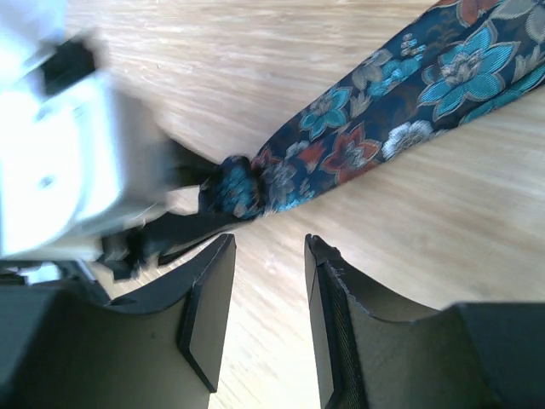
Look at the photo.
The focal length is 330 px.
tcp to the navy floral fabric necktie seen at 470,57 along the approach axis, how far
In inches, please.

2.6 in

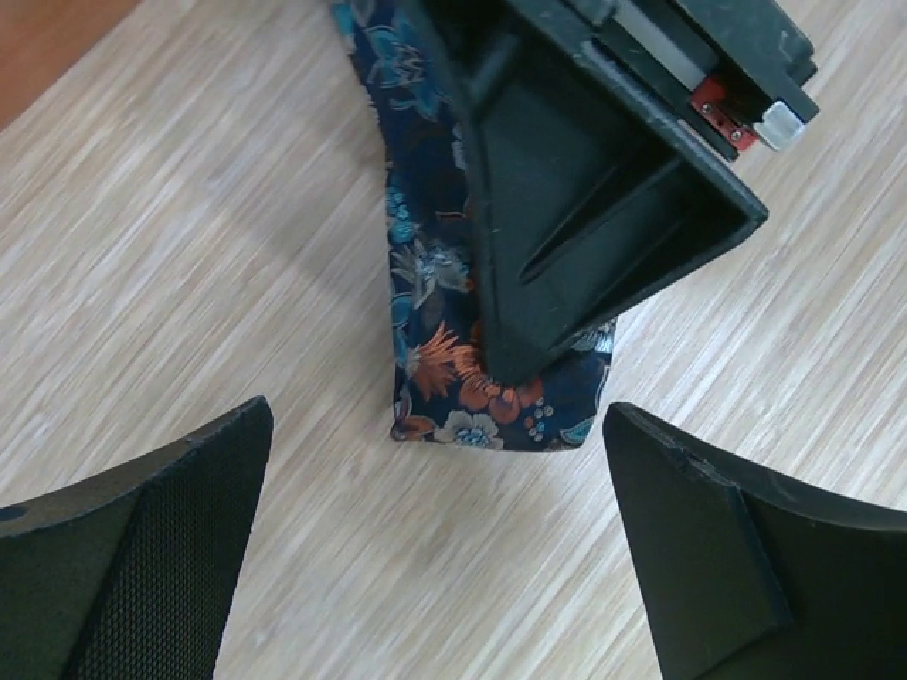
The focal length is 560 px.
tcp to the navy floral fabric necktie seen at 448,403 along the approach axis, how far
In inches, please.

0.4 in

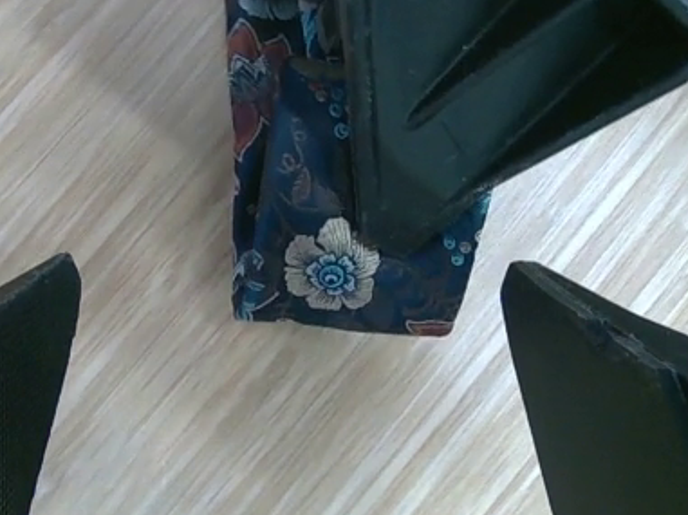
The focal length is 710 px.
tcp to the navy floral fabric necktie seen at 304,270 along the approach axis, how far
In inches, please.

0.4 in

